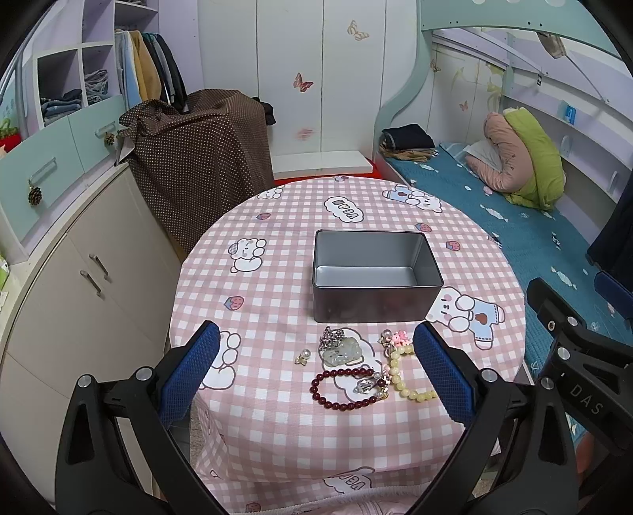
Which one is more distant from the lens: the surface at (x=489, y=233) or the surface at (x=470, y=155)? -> The surface at (x=470, y=155) is further away.
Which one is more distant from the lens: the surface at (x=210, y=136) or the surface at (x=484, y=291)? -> The surface at (x=210, y=136) is further away.
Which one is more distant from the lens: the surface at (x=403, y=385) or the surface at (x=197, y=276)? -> The surface at (x=197, y=276) is further away.
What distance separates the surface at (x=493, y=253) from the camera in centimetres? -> Its depth is about 36.6 cm.
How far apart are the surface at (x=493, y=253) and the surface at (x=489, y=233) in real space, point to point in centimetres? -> That's roughly 66.1 cm.
